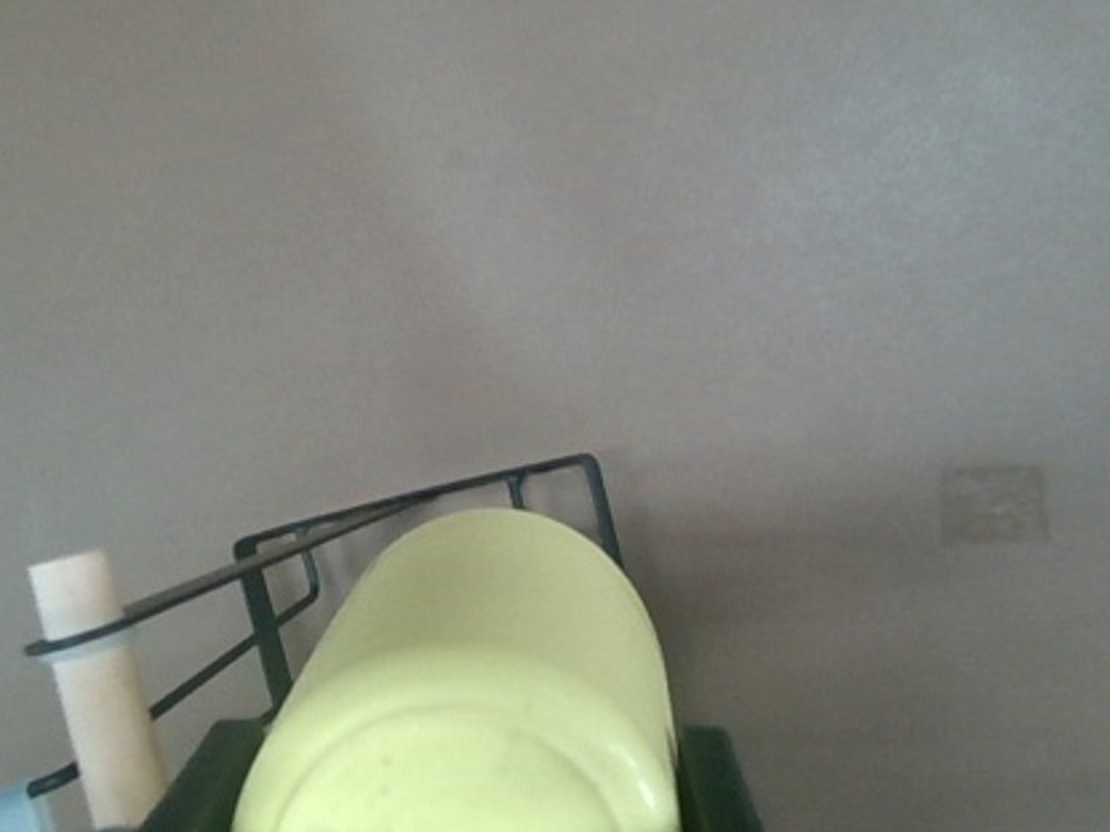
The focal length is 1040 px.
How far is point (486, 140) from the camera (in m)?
0.346
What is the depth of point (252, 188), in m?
0.368
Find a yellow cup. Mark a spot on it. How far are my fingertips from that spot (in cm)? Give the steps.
Where the fingertips would meet: at (477, 774), depth ≈ 16.4 cm
Yellow cup: at (460, 828), depth ≈ 12.4 cm
Forward = object depth − fingertip depth = 12.4 − 16.4 = -4.0 cm
Right of the fingertips ≈ 0.1 cm
Down from the fingertips ≈ -0.8 cm
Distance = √(forward² + right² + down²) = √((-4.0)² + 0.1² + (-0.8)²) = 4.1 cm
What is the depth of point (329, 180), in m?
0.360
